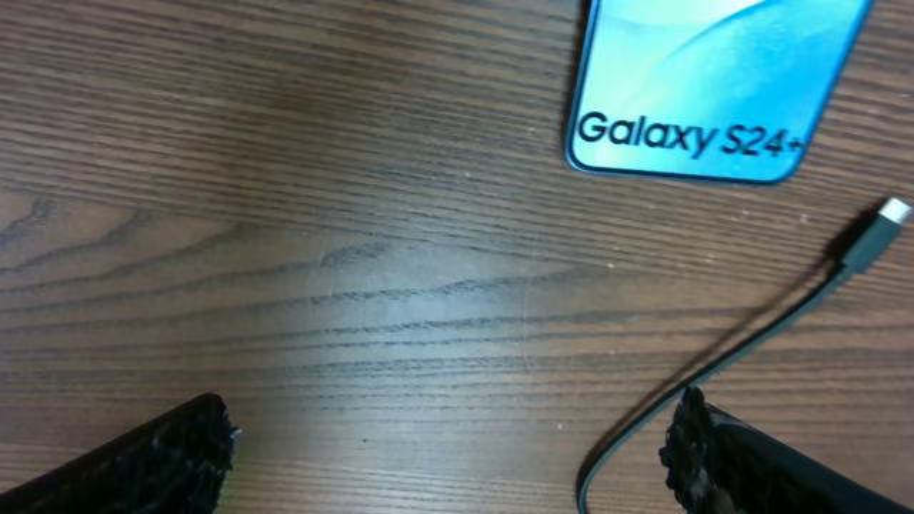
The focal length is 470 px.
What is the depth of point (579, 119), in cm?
13.8
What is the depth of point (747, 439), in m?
0.075
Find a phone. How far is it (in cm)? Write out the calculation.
Location: (709, 73)
Opposite edges: (574, 92), (830, 92)
Apparent size = 830 - 574 = 256 px
True size ≈ 7.5 cm
Depth = focal length * true size / apparent size = 470 * 7.5 / 256 = 13.8 cm
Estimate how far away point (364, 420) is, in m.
0.200
